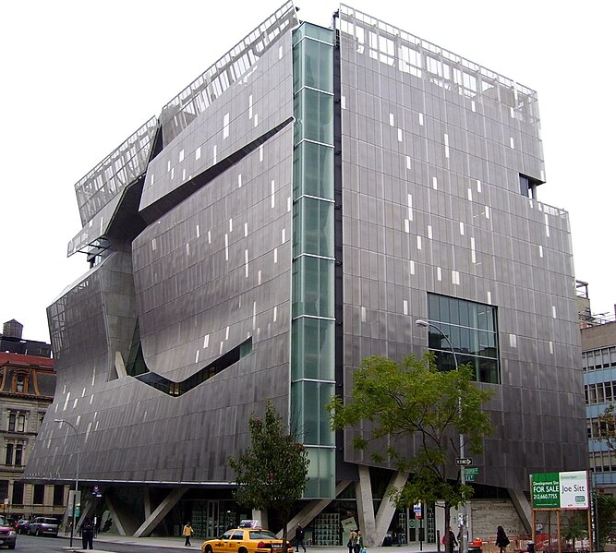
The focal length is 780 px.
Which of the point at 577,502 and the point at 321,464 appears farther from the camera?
the point at 321,464

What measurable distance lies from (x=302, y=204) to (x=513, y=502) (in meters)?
29.5

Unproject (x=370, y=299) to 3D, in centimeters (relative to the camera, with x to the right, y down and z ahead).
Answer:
(444, 163, 5494)

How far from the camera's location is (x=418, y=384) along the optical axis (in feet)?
116

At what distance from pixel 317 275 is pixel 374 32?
69.8ft

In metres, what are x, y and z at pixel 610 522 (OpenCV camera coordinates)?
(23.28, 18.95, 59.65)

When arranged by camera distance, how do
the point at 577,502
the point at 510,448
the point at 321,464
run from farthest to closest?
1. the point at 510,448
2. the point at 321,464
3. the point at 577,502

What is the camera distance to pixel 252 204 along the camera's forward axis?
59.2 meters

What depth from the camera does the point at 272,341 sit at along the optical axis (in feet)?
175

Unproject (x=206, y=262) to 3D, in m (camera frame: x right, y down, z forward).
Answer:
(-8.42, -1.15, 64.38)

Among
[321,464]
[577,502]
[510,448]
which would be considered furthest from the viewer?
[510,448]

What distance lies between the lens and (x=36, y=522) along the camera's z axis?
76048mm

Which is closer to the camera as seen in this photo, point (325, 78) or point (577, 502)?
point (577, 502)

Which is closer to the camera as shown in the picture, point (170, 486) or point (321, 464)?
point (321, 464)

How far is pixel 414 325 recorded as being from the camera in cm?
5687

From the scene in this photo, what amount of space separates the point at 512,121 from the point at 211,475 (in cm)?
4025

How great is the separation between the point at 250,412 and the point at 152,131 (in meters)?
35.6

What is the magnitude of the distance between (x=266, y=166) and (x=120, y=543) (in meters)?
30.0

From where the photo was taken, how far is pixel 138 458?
65.9m

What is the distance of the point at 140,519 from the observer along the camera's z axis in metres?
71.3

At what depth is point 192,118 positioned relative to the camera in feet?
235

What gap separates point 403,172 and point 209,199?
54.4ft

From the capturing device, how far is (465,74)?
2638 inches
